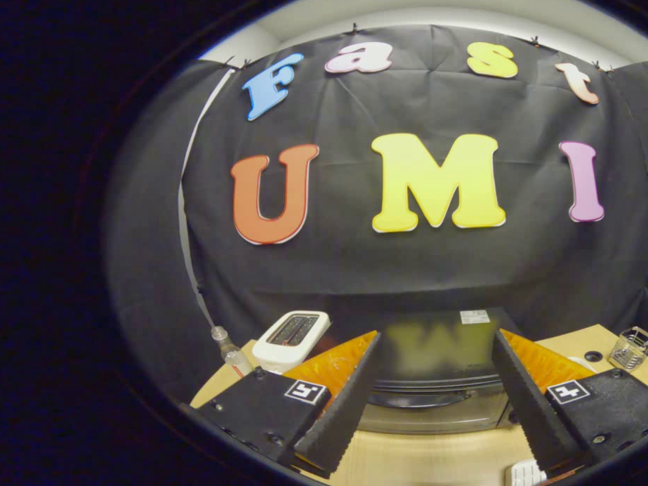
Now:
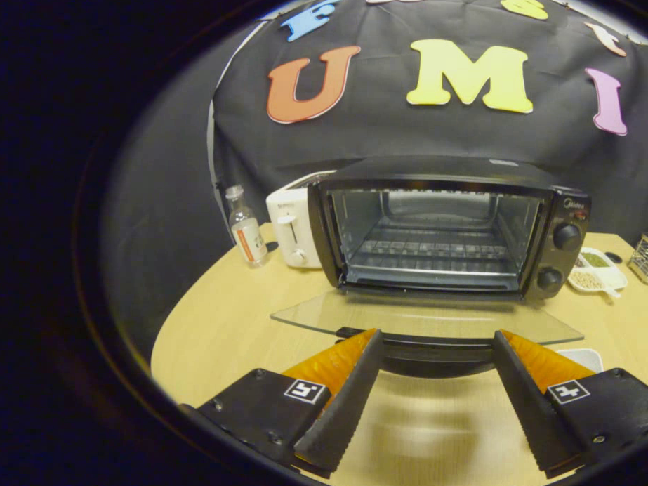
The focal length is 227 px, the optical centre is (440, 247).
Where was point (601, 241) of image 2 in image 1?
[581, 339]
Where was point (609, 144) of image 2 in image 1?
[586, 232]
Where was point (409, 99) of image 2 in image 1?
[375, 226]
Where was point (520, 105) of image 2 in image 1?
[492, 218]
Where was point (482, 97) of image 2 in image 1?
[451, 216]
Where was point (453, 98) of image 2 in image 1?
[421, 221]
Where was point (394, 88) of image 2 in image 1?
[358, 210]
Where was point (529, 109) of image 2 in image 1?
[501, 220]
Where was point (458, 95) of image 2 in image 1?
[426, 217]
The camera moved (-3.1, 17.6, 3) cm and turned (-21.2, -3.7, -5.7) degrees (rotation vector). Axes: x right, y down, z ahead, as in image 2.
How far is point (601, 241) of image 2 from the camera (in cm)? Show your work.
In image 1: (581, 339)
Lens distortion: too large to triangulate
Depth ≈ 53.0 cm
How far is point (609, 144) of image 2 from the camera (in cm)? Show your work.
In image 1: (586, 232)
Lens distortion: too large to triangulate
Depth ≈ 50.9 cm
